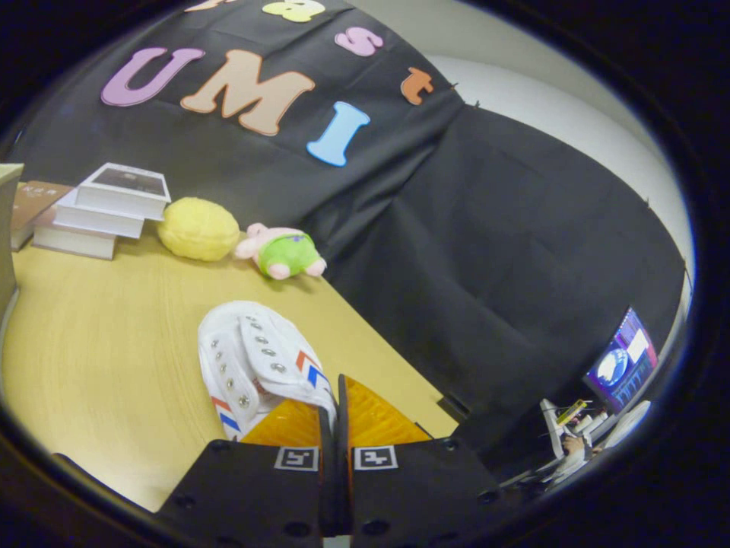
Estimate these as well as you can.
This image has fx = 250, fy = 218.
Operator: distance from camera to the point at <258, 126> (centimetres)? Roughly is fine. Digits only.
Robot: 58
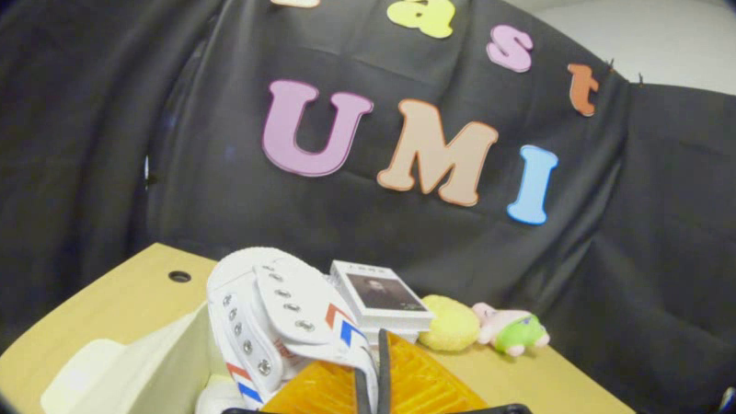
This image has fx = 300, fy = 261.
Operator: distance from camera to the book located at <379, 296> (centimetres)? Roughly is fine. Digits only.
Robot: 57
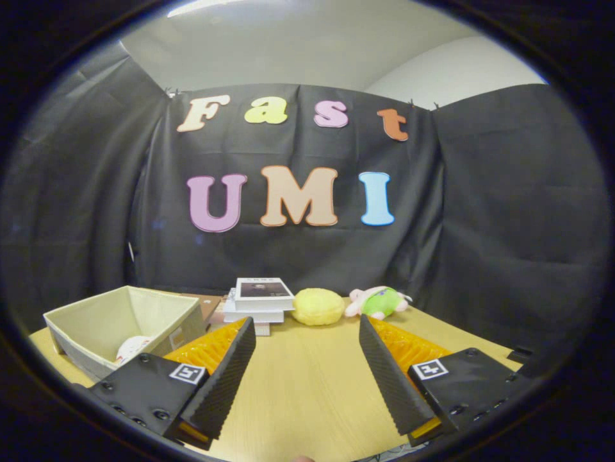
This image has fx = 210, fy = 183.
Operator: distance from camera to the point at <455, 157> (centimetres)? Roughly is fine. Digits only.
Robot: 84
